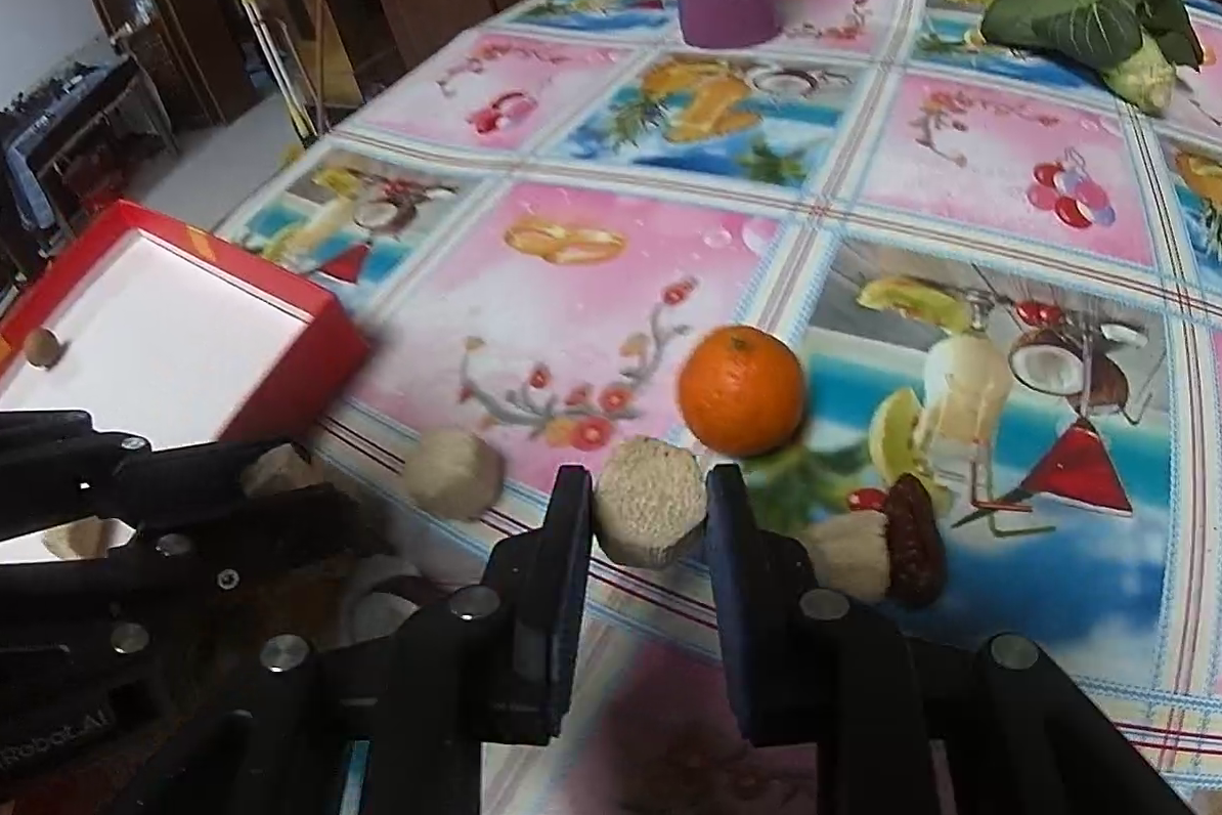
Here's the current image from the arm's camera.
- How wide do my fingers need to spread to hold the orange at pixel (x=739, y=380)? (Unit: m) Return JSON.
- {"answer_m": 0.032}
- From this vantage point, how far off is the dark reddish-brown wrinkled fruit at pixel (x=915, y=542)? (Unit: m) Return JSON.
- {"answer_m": 0.130}
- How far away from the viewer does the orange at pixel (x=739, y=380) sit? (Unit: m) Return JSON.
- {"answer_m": 0.149}
